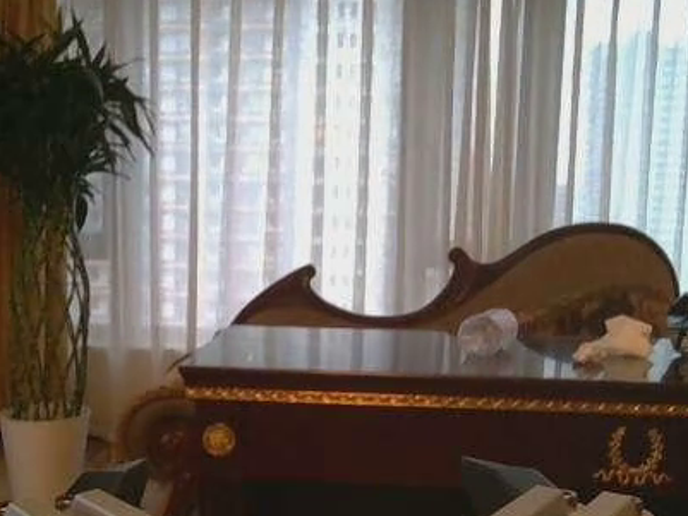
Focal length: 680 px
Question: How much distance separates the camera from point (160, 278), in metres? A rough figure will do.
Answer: 3.11 m

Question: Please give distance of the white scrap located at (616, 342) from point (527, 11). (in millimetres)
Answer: 2485 mm

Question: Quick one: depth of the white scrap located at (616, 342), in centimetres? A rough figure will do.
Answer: 110 cm

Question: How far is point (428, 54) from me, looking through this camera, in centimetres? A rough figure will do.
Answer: 318 cm

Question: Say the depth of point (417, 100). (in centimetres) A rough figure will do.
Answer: 317 cm

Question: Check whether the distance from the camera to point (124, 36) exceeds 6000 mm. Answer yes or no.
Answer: no

